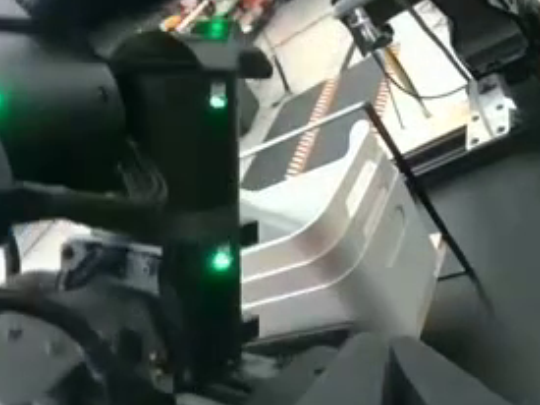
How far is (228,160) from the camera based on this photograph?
0.791 ft

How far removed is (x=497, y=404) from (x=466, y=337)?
42.9cm

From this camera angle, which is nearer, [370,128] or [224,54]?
[224,54]

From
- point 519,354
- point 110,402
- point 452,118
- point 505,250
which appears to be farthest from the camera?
point 452,118

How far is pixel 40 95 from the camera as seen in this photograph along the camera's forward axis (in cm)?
19.0

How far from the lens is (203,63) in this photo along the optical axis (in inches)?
9.09

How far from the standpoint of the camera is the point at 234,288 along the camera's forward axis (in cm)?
24.8

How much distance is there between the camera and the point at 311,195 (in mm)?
515

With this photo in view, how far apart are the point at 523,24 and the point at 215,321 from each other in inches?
18.77

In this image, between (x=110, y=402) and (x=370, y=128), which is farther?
(x=370, y=128)

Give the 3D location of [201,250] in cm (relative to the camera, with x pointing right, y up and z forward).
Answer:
(-2.5, -1.8, 23.6)

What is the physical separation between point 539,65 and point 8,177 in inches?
22.48

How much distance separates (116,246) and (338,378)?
0.536 feet

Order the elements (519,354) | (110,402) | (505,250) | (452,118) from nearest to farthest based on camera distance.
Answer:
(110,402) < (519,354) < (505,250) < (452,118)

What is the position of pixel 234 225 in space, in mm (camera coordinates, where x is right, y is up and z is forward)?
(-13, -9, 248)

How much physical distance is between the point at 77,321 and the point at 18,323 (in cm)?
2.4

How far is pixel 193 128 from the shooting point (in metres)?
0.230

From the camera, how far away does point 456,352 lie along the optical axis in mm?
469

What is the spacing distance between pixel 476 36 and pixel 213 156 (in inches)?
17.10

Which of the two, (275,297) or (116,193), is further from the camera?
(275,297)

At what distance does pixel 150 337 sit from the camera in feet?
0.745

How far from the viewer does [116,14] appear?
0.742 ft

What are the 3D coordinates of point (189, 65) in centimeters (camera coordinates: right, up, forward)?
(-2.7, 4.7, 22.8)
